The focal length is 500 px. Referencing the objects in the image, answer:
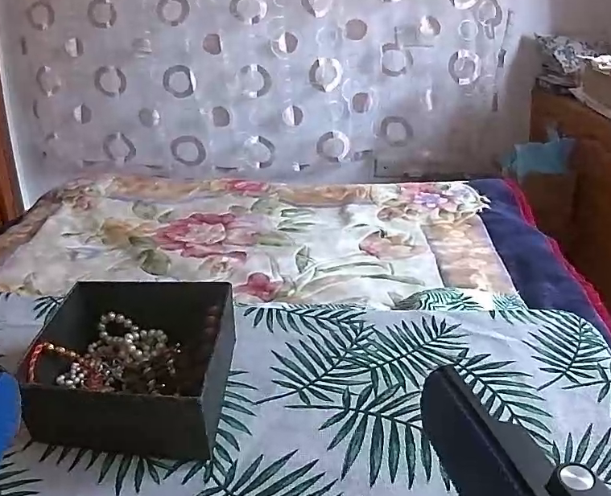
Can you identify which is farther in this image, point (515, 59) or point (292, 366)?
point (515, 59)

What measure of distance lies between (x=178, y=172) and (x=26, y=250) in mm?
1233

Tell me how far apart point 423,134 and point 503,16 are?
0.664 metres

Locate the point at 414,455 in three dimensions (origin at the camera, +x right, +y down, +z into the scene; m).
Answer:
(0.072, 0.129, 0.289)

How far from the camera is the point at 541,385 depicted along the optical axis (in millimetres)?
336

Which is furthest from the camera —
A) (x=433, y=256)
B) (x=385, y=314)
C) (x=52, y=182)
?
(x=52, y=182)

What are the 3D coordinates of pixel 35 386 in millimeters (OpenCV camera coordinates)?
(-158, 85, 257)

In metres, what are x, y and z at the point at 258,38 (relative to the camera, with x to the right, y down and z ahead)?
(-0.180, -0.887, 1.971)

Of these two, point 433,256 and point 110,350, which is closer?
point 110,350

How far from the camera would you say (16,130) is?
2098 millimetres

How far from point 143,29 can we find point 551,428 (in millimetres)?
2137

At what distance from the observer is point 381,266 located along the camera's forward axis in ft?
3.567

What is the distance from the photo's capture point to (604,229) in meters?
1.536

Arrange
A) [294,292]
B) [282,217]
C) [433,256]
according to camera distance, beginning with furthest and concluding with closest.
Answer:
[282,217]
[433,256]
[294,292]

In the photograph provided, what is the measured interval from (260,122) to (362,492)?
2007 millimetres

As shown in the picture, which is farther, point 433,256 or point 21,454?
point 433,256

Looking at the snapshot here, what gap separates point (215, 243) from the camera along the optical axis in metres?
1.187

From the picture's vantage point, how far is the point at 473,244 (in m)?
1.171

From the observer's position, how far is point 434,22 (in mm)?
1919

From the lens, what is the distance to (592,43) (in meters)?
1.924

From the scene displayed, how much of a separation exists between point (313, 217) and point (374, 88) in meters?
0.983

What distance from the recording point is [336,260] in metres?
1.118

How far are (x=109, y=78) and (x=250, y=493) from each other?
2154 mm
